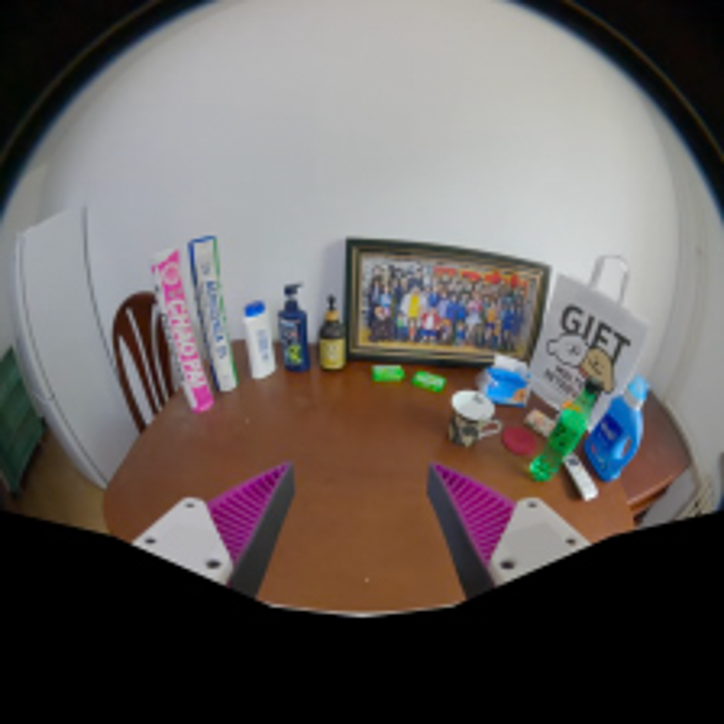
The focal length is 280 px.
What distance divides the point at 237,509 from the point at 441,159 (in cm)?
85.4

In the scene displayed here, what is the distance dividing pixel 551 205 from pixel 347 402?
87.9cm

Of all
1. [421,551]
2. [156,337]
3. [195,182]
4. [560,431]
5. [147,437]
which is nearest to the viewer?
[421,551]

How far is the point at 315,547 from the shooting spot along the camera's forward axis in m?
0.37

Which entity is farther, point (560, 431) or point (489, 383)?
point (489, 383)

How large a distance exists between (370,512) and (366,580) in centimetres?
13.0

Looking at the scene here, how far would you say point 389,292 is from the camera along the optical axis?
2.542ft

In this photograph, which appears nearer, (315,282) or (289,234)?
(289,234)

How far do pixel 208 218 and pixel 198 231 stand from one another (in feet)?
0.18

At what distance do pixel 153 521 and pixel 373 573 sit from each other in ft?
1.34

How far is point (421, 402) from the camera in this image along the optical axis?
2.290 ft

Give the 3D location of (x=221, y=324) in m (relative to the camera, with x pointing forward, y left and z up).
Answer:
(0.600, 0.330, 0.085)

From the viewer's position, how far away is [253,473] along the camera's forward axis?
0.49 meters

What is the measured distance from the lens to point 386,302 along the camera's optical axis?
78.5cm

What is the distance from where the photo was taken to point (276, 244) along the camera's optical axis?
2.481ft

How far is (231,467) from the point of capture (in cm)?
49.6

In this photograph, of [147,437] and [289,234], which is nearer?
[147,437]

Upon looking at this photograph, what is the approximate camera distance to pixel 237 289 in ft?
2.72

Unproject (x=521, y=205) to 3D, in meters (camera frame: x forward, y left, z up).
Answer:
(0.659, -0.485, 0.474)

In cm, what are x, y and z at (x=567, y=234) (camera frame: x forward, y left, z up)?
(68.3, -68.6, 42.5)

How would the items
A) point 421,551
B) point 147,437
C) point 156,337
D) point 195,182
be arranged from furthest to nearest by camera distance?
1. point 156,337
2. point 195,182
3. point 147,437
4. point 421,551

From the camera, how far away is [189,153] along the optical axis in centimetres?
57.2

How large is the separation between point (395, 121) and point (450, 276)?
48.9cm
